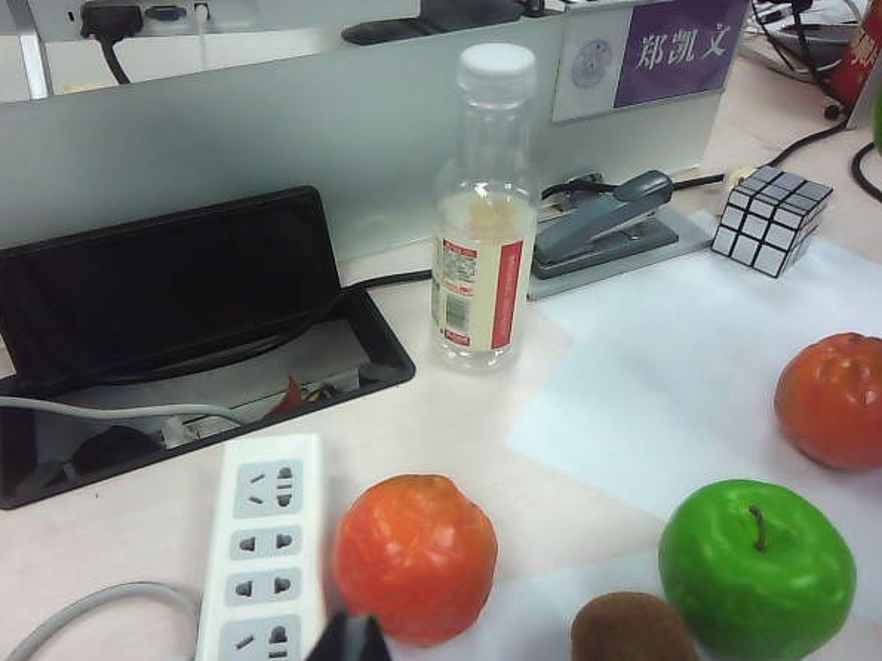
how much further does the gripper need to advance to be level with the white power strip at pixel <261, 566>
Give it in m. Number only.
0.165
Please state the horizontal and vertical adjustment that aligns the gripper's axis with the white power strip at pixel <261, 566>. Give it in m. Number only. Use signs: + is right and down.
-0.067, 0.161
